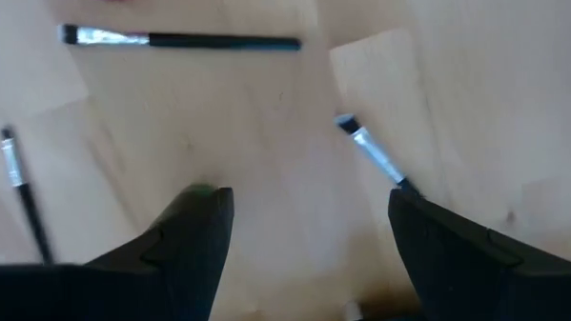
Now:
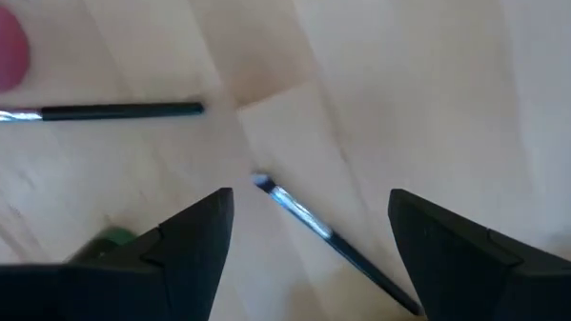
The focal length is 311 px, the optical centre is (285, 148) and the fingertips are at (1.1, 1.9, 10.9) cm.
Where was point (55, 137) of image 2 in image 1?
[157, 64]
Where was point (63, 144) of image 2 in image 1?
[163, 71]
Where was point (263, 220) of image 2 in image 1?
[341, 162]
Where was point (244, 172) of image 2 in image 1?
[329, 113]
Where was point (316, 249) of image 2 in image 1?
[386, 194]
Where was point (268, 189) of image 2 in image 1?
[350, 131]
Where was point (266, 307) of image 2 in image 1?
[327, 250]
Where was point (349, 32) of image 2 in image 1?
out of view
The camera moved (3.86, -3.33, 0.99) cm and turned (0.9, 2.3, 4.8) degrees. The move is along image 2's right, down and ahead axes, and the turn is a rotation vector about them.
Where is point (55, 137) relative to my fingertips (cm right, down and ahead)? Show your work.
Match in image 1: (157, 64)
Lens distortion: small
Corrected for the turn = (157, 64) rotated by (-0.9, -2.3, -4.8) degrees = (136, 79)
Parallax in x = 136 - 55 = 81 px
Pixels from centre = 136 - 285 = -149 px
Depth = (focal length * move right - pixels from centre * move ahead) / parallax = (311 * 3.86 - (-149) * 0.99) / 81 = (1200.46 - (-147.51)) / 81 = 1347.97 / 81 = 16.6 cm
Right of the camera = (x - centre x) * depth / focal length = (55 - 285) * 16.6 / 311 = -12.3 cm
Down from the camera = (y - centre y) * depth / focal length = (137 - 148) * 16.6 / 311 = -0.6 cm
From the fingertips = (right, down, depth) - fingertips = (-12.3, -0.6, 16.6) - (1.1, 1.9, 10.9) = (-13.4, -2.5, 5.7) cm
Between the fingers? no
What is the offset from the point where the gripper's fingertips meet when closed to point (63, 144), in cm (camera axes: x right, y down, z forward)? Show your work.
Match in image 1: (163, 71)
Lens distortion: small
Corrected for the turn = (163, 71) rotated by (-0.9, -2.3, -4.8) degrees = (143, 86)
Parallax in x = 143 - 63 = 80 px
Pixels from centre = 143 - 285 = -142 px
Depth = (focal length * move right - pixels from centre * move ahead) / parallax = (311 * 3.86 - (-142) * 0.99) / 80 = (1200.46 - (-140.58)) / 80 = 1341.04 / 80 = 16.8 cm
Right of the camera ~ -12.2 cm
Down from the camera ~ -0.2 cm
From the fingertips = (right, down, depth) - fingertips = (-12.2, -0.2, 16.8) - (1.1, 1.9, 10.9) = (-13.3, -2.1, 5.9) cm
Between the fingers? no
